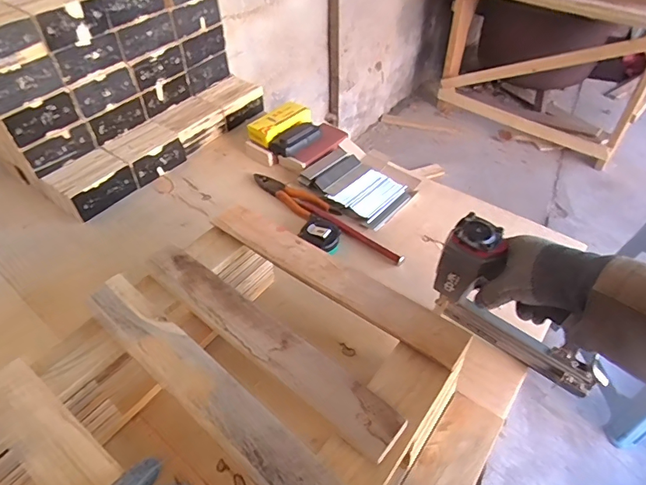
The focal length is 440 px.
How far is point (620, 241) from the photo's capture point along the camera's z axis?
1.566 metres

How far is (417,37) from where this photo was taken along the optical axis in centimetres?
191.4

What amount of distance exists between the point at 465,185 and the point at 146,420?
1559 mm

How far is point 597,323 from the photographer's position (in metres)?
0.414

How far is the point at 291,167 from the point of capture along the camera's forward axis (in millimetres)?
874

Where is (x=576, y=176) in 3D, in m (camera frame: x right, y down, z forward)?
(0.979, -0.256, 1.717)

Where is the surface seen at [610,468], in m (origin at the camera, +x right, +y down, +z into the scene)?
(0.689, 0.541, 1.064)

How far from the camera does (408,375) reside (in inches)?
17.66

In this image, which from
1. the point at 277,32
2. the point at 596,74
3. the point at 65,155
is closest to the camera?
the point at 65,155

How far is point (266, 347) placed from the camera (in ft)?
1.465

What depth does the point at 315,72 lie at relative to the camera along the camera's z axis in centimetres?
151.3

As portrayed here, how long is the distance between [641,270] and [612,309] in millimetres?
48

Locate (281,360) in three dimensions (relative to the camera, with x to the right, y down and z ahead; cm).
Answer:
(-4.1, 11.7, 43.9)

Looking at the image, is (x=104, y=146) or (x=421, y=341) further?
(x=104, y=146)

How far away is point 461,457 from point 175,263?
39.1 cm

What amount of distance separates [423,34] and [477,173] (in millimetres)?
688

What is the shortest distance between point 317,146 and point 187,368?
0.573 metres

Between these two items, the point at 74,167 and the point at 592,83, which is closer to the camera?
the point at 74,167

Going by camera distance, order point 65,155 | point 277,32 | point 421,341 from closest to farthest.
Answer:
point 421,341
point 65,155
point 277,32

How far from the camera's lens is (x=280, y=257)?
53.9 centimetres

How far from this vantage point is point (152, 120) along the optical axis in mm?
899

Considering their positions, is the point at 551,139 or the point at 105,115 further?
the point at 551,139

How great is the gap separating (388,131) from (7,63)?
4.946 ft
